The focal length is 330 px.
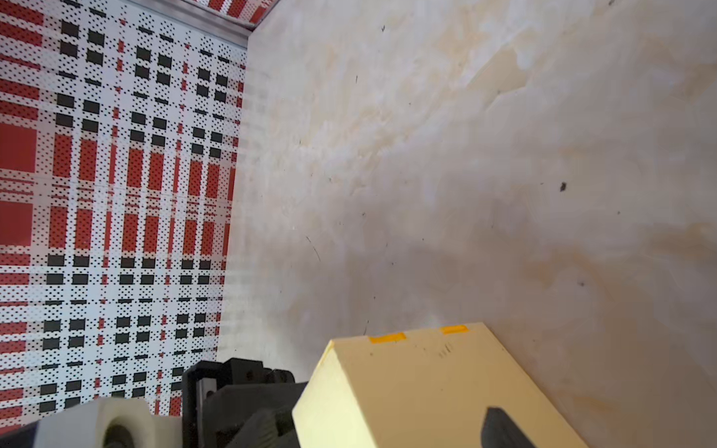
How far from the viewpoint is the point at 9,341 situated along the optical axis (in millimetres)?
580

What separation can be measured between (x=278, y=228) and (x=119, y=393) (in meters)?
0.516

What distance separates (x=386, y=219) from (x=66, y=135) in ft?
2.073

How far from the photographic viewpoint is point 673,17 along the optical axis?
0.132m

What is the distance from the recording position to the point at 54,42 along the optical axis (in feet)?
1.930

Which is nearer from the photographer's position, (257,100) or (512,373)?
(512,373)

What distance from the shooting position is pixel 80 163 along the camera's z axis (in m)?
0.615

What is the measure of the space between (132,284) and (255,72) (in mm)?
450

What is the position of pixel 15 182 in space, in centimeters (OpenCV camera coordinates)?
(-55.5, -6.1, 57.3)

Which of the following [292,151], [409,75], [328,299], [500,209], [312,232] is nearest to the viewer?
[500,209]

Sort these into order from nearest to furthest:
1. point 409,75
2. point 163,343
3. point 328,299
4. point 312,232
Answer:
1. point 409,75
2. point 328,299
3. point 312,232
4. point 163,343

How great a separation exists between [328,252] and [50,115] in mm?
574

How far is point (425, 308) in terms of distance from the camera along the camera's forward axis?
0.742 ft

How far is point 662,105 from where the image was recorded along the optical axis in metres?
0.131

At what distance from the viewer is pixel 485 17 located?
210 mm

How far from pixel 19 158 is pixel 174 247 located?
259 millimetres

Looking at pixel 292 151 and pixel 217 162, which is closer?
pixel 292 151

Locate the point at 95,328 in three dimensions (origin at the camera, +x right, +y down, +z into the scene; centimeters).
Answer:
(-49.3, 18.6, 64.2)

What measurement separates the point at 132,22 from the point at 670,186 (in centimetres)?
80.8

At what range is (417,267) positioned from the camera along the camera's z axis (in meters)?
0.237

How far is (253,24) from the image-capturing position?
0.713m

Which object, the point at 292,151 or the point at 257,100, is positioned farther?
the point at 257,100

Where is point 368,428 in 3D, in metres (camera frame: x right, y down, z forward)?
(0.003, 0.063, 0.105)
